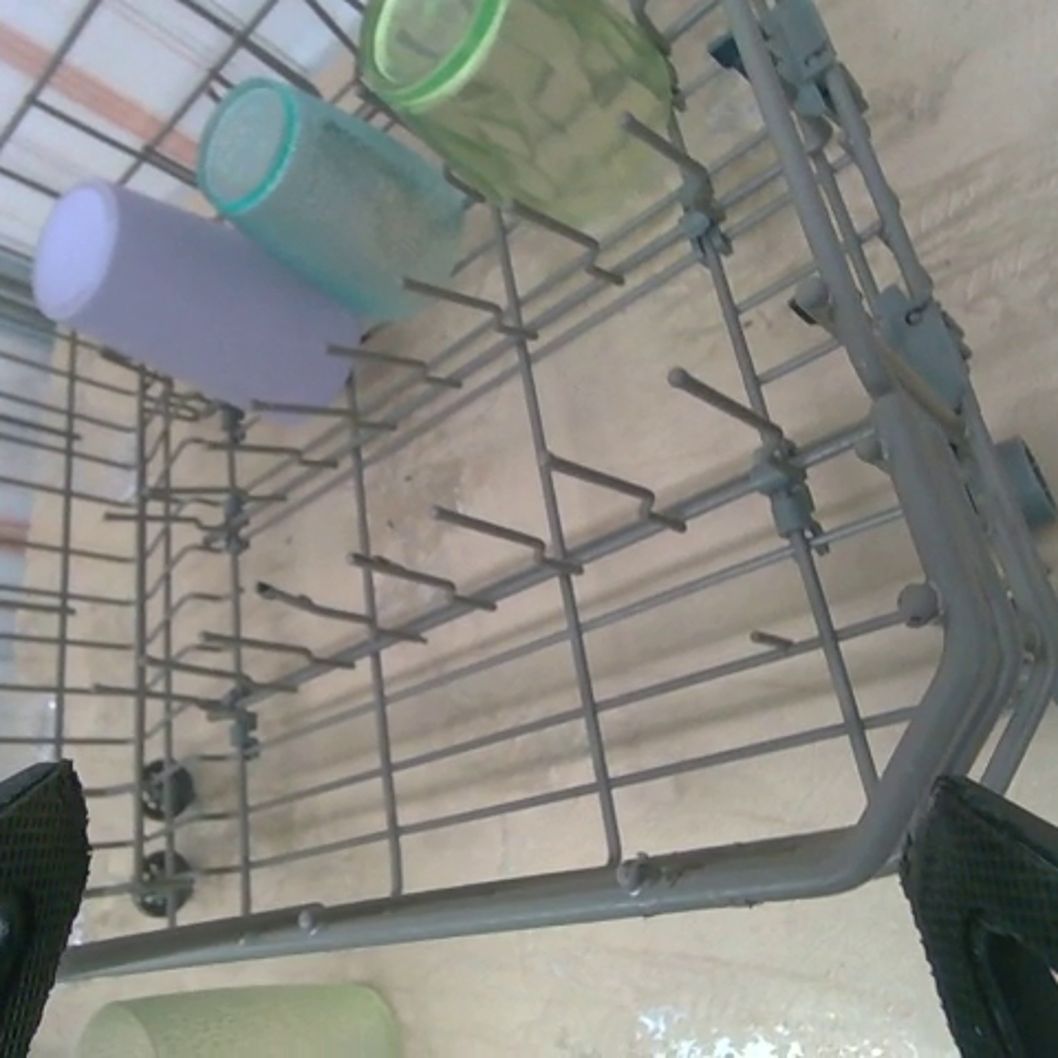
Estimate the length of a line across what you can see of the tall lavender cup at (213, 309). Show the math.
Real span ≈ 14.3 cm
Edges: (44, 227), (345, 373)
Apparent span = √((345 - 44)² + (373 - 227)²) = 335 px
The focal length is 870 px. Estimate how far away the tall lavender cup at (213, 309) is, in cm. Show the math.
Distance = focal length × real span / apparent span = 870 × 14.3 / 335 = 37.1 cm
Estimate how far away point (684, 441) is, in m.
0.340
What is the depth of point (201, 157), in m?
0.347
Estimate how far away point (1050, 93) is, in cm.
27.4
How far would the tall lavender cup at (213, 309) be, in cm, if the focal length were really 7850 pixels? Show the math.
Distance = focal length × real span / apparent span = 7850 × 14.3 / 335 = 335.1 cm
